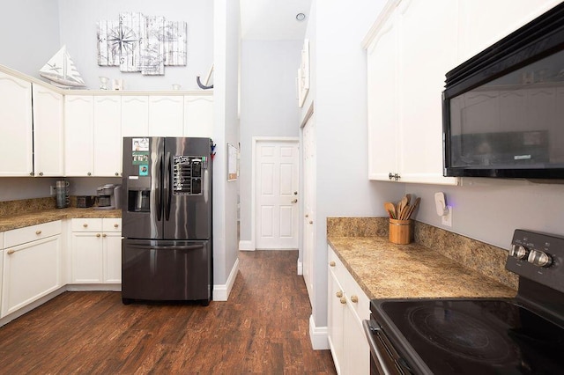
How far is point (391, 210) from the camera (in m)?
1.838
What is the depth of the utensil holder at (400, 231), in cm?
176.4
